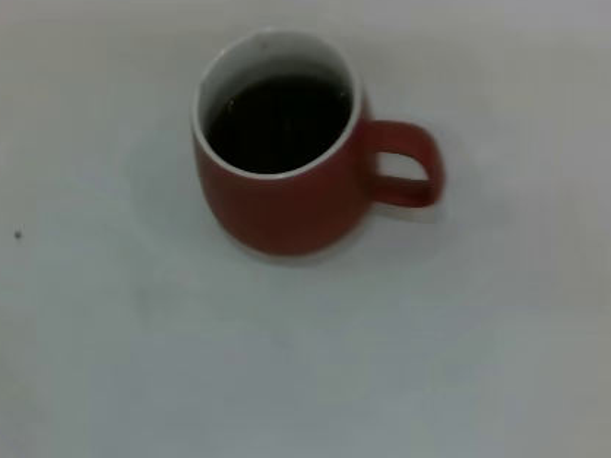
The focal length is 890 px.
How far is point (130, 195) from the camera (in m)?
0.521
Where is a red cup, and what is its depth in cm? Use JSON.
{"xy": [293, 212], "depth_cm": 43.4}
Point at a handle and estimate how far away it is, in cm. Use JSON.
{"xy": [388, 136], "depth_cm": 43.5}
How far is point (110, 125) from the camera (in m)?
0.538
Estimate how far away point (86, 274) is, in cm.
50.9
